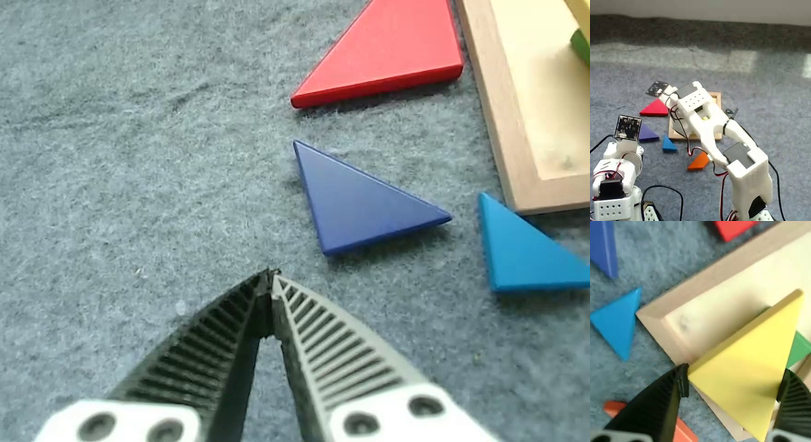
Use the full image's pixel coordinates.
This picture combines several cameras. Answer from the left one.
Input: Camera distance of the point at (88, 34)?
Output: Around 21.6 cm.
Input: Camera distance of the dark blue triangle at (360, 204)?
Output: Around 15.0 cm.
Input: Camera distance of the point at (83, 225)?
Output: Around 18.5 cm.
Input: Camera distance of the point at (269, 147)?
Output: Around 17.5 cm.
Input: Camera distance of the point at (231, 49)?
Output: Around 19.3 cm.
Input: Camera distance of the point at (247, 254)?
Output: Around 16.4 cm.
